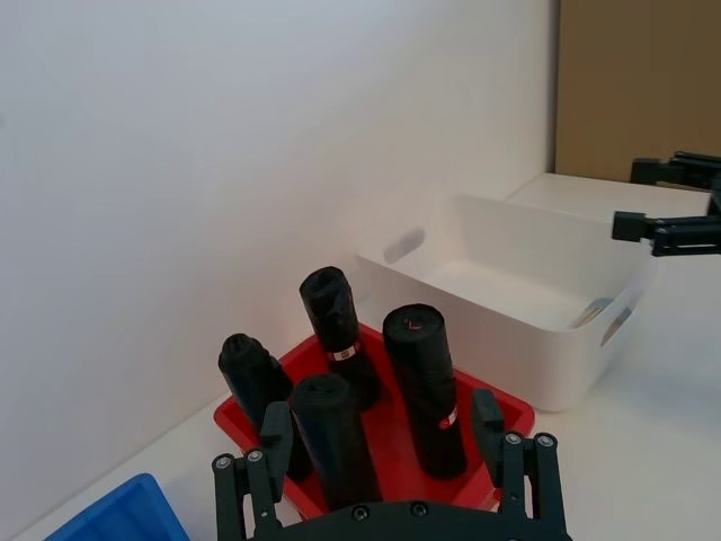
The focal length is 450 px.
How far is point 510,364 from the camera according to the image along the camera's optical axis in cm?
41.7

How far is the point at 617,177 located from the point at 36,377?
928 mm

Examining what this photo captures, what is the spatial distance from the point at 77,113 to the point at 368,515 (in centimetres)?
39.8

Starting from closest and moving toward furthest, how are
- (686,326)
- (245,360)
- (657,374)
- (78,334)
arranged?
(245,360) < (78,334) < (657,374) < (686,326)

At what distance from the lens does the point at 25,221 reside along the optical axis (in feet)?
1.208

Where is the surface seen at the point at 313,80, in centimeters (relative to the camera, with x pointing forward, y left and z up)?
(51.5, 5.7, 21.4)

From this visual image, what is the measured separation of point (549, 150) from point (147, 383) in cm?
85.5

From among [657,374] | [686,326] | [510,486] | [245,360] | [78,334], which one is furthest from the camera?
[686,326]

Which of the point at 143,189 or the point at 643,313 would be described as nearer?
the point at 143,189

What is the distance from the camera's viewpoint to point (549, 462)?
0.153 m

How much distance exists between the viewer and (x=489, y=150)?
0.786 m

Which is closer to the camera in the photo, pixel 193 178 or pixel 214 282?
pixel 193 178

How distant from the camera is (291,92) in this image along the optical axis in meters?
0.501

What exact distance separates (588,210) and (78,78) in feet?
2.435

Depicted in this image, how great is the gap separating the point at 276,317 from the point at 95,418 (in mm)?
222

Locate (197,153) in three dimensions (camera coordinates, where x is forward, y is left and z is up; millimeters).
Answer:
(449, 167, 112)

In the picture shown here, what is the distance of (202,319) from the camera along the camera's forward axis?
502 mm

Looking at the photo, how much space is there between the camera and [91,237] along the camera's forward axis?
0.405m

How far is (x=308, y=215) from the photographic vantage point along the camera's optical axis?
0.561 metres

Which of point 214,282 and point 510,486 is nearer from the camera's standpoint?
point 510,486

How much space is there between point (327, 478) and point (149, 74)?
0.375 metres

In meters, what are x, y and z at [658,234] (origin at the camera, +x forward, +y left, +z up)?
(0.270, -0.182, 0.018)

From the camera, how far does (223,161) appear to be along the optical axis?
0.470 metres
